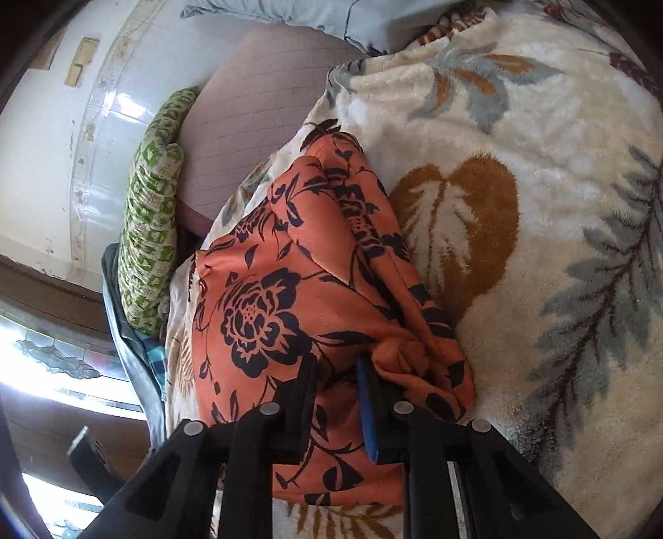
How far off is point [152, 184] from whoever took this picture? roughly 34.7 centimeters
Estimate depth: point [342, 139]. roughly 18.5 centimeters
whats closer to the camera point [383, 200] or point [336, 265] point [336, 265]
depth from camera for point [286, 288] roughly 14.5 centimeters
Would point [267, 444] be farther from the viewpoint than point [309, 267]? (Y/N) N
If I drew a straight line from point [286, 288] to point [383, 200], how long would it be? roughly 8.3 centimeters
